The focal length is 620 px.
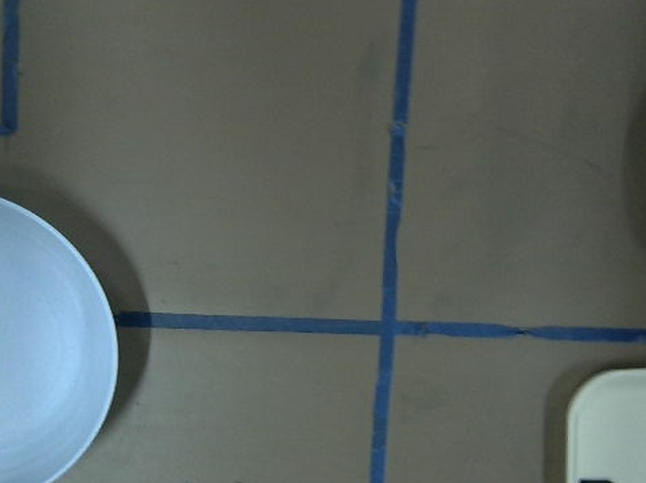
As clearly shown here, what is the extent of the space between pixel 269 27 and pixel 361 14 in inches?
2.30

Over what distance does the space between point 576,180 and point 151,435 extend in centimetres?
32.8

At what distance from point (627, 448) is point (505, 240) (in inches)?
6.71

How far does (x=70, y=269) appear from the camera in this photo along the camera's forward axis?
1.283 ft

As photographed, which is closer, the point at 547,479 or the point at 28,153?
the point at 28,153

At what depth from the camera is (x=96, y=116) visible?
0.394 m

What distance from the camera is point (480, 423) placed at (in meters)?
0.418

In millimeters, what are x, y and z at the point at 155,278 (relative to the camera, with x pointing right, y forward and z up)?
(-108, 403, -24)

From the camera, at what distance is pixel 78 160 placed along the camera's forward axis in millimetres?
396

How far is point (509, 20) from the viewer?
0.401m

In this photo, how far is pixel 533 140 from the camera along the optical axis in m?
0.407

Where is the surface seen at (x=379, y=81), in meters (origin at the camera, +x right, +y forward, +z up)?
(0.036, 0.400, 0.101)

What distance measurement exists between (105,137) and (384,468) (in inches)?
11.15

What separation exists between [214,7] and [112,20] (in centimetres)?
6.3

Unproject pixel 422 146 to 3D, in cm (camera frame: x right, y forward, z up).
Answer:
(6.4, 40.4, 6.1)

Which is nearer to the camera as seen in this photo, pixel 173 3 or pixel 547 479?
pixel 173 3

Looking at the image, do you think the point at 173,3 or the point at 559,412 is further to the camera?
the point at 559,412

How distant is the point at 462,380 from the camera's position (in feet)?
1.363

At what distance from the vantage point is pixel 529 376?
417mm

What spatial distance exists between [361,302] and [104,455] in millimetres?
198

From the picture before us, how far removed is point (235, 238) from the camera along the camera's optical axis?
40.3 cm
